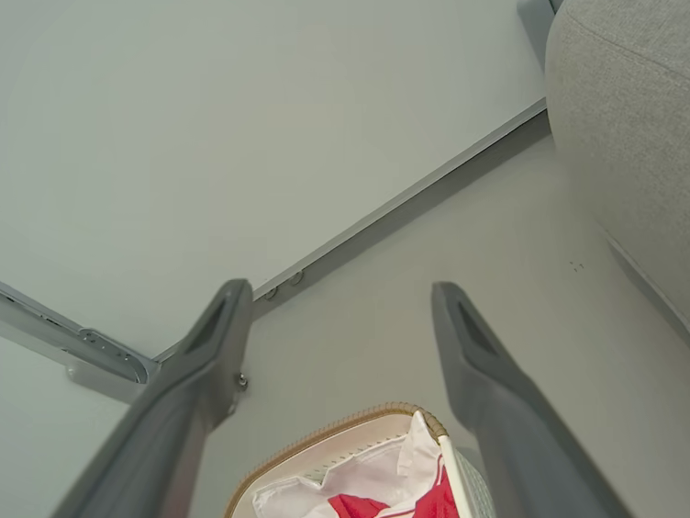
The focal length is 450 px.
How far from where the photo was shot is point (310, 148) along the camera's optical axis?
2.286 ft

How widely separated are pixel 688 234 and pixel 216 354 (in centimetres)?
29.4

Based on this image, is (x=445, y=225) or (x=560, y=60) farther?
(x=445, y=225)

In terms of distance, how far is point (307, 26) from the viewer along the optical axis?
585mm

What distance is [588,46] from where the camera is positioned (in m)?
0.327

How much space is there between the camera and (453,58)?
636 mm

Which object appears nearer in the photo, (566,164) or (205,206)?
(566,164)

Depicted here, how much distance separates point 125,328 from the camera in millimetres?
894

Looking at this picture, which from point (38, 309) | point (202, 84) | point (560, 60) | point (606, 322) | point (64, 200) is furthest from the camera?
point (38, 309)

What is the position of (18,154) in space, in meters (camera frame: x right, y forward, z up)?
(-0.482, 0.637, 0.154)

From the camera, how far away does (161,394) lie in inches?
2.97

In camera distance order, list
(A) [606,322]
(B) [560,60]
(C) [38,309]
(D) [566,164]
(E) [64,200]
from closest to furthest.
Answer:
(B) [560,60], (D) [566,164], (A) [606,322], (E) [64,200], (C) [38,309]

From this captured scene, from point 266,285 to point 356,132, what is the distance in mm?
346

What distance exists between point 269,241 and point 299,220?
6.9 cm

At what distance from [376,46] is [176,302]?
586 mm

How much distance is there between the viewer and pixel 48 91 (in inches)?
23.15

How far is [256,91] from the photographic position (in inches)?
24.81

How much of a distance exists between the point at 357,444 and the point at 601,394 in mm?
264

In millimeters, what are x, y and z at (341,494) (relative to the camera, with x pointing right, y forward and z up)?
(-3, 477, -249)

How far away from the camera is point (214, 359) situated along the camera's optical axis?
0.083 meters

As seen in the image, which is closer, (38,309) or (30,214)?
(30,214)

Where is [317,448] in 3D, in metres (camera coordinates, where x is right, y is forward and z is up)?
(-0.031, 0.493, -0.207)

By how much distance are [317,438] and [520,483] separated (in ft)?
1.481
